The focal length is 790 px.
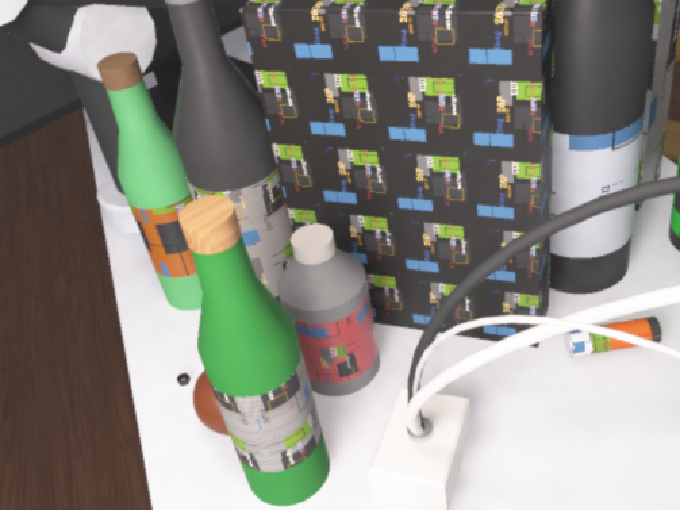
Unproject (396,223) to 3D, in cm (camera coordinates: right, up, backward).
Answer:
(4.3, 2.3, -58.9)

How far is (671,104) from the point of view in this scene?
2.521 meters

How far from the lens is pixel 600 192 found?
59.4cm

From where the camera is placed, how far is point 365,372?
2.003ft

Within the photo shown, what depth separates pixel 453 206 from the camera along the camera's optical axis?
0.560 metres

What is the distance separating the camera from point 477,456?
552 mm

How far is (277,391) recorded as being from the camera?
1.568 feet

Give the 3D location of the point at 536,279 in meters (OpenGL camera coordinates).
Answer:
(0.144, -0.018, -0.576)

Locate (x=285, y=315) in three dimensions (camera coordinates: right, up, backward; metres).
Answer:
(-0.032, -0.037, -0.477)

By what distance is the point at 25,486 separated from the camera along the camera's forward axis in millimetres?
1730

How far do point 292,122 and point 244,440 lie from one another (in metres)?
0.222

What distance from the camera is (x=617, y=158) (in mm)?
578

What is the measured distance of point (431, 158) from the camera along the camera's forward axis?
540 millimetres

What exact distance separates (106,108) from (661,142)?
52.6 cm

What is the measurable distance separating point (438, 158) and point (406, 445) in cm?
19.5

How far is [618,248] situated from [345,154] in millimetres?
244
